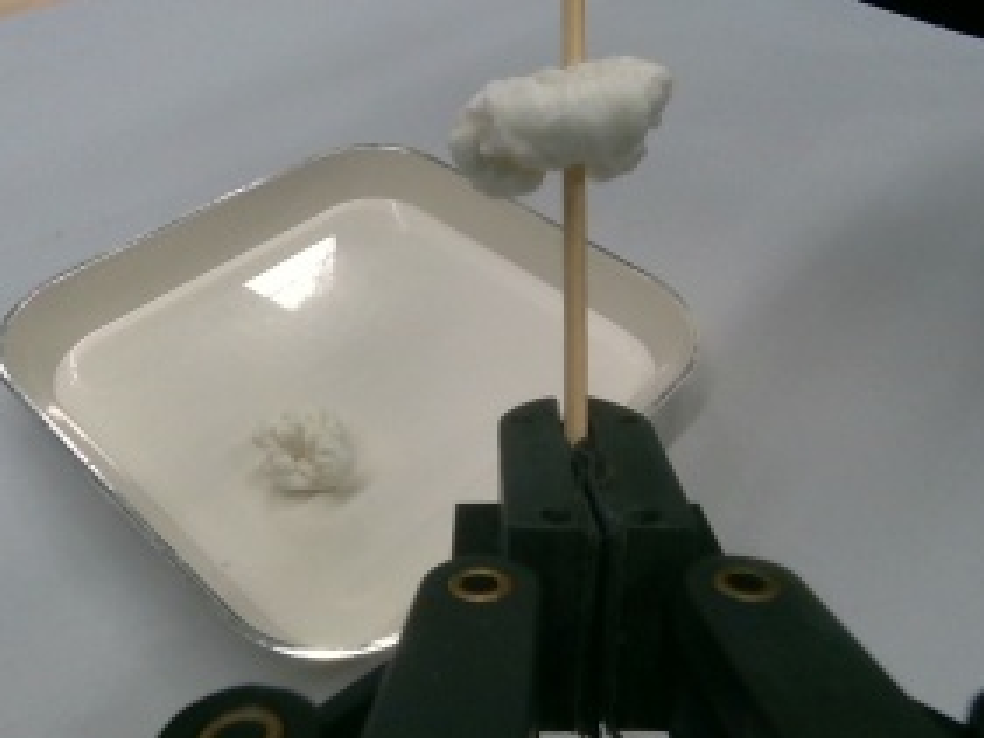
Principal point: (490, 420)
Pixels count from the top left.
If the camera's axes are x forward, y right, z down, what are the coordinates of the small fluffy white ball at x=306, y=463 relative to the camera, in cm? (18.5, -4.5, 1.0)
